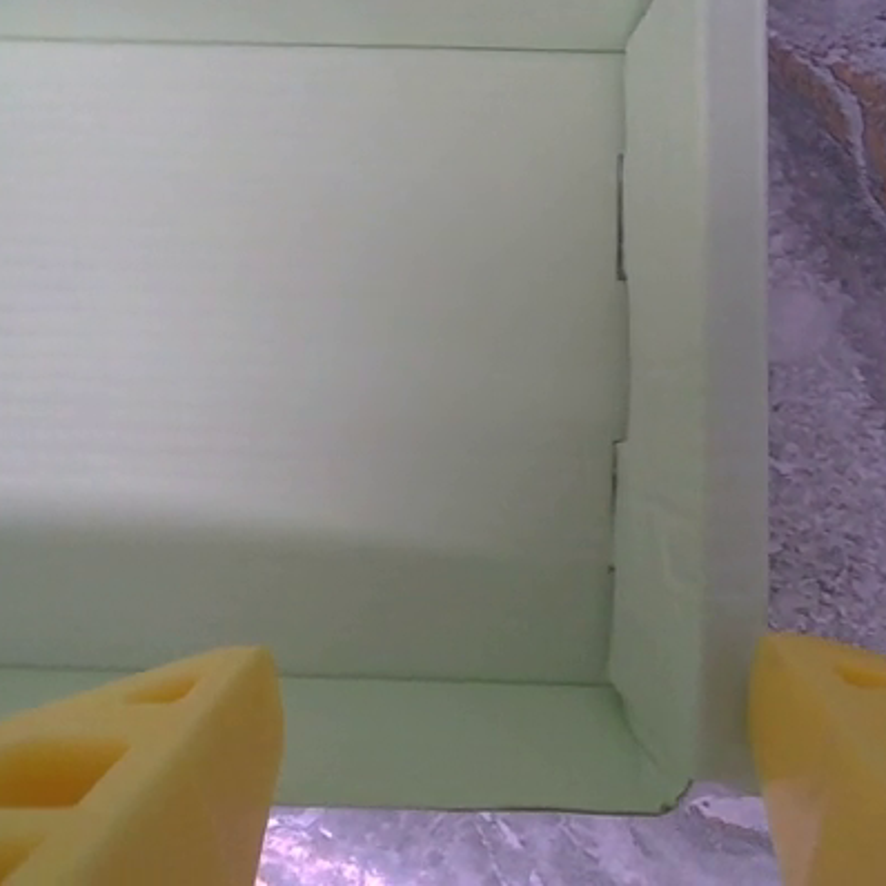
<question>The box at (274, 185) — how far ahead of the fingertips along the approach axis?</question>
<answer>Approx. 0.070 m</answer>
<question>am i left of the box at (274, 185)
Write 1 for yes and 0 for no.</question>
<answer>0</answer>
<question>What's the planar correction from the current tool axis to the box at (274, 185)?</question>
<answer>Left 0.038 m, up 0.036 m</answer>
